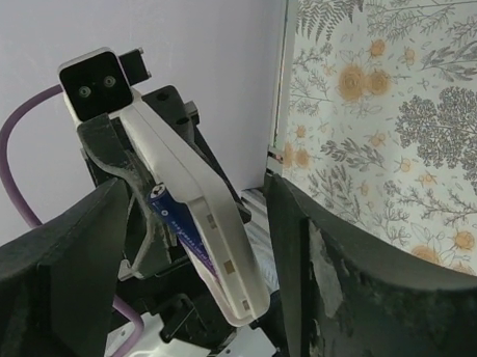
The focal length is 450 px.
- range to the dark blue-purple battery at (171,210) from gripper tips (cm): 1.2
